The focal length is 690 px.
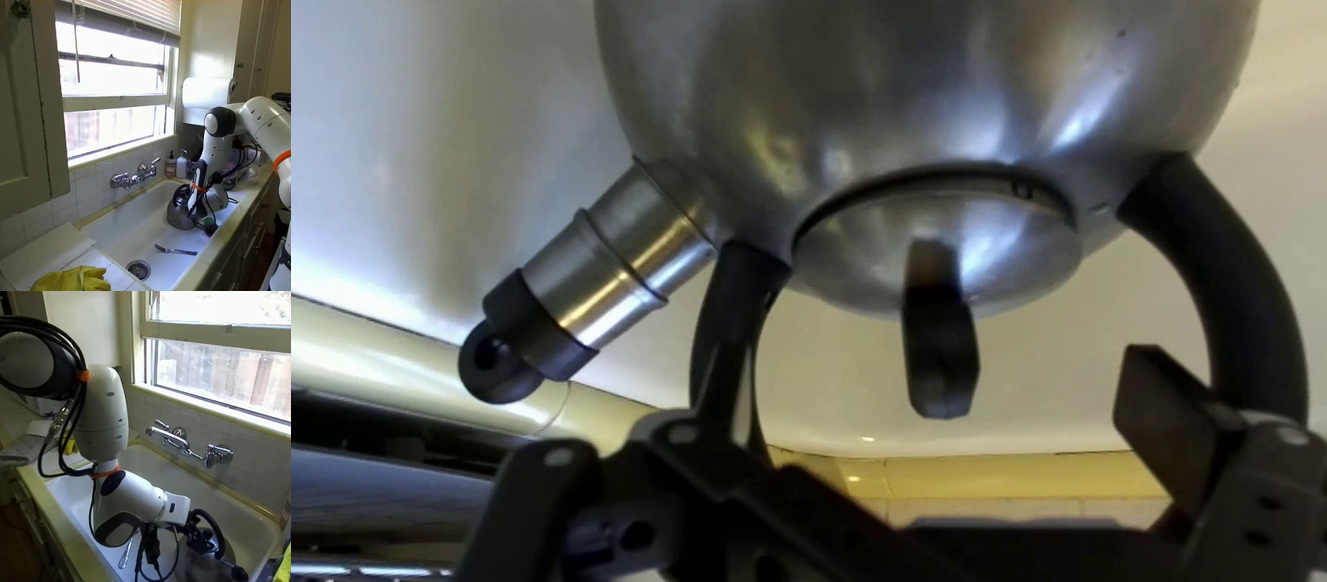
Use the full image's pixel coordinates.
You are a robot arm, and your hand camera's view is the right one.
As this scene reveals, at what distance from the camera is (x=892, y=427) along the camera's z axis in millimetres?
369

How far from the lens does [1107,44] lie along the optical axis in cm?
13.6

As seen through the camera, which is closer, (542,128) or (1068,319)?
(542,128)

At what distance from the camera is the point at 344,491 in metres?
0.23

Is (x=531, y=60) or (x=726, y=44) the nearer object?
(x=726, y=44)

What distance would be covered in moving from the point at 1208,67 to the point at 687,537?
14.3 centimetres

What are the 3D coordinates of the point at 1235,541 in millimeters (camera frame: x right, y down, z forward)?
(52, 30, 84)

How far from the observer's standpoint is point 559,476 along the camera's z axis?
0.10 m

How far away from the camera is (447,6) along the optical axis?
22.1 cm

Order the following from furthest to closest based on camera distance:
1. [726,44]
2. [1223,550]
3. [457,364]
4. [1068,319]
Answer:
1. [1068,319]
2. [457,364]
3. [726,44]
4. [1223,550]

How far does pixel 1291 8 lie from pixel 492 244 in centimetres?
31.2

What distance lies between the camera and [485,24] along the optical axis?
0.756ft

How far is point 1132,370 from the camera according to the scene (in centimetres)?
15.4

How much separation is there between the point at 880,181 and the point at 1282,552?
0.10 metres

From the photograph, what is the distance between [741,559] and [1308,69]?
32.5 centimetres

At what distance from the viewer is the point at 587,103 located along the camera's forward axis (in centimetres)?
25.8

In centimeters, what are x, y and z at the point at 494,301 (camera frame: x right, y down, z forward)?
(-9.8, 0.4, 21.2)
